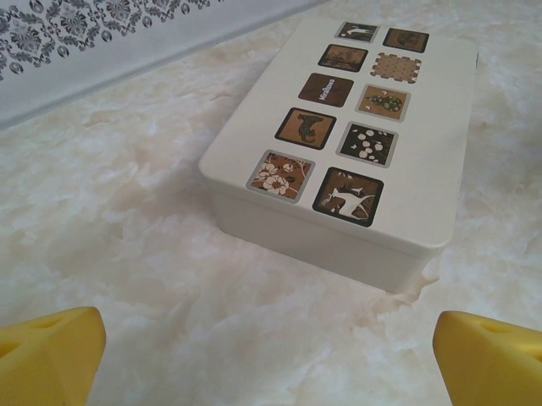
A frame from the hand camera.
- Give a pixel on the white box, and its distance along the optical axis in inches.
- (428, 161), 9.2 inches
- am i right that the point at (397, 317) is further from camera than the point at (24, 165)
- no
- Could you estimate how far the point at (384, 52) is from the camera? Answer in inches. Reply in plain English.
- The camera is separated from the point at (384, 52) by 12.3 inches.
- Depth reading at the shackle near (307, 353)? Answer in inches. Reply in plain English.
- I can't tell, because I don't see any shackle.
